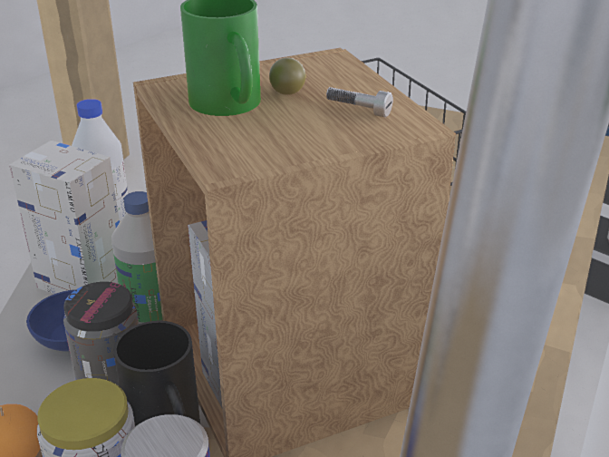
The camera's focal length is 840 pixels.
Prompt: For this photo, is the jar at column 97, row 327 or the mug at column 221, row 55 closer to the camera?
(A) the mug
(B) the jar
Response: A

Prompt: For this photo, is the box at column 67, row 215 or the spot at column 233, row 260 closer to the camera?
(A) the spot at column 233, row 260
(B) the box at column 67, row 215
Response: A

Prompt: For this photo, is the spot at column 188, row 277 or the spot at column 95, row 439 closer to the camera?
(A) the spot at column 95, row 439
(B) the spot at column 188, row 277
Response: A

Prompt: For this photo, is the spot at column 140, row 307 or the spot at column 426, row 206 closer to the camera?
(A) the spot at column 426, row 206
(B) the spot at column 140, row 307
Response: A

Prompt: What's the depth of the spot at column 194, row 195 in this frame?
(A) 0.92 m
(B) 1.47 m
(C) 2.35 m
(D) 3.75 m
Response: A

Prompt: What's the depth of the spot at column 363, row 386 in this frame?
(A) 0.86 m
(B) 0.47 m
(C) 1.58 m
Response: A

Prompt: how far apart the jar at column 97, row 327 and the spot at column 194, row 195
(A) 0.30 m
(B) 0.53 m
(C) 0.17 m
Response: C

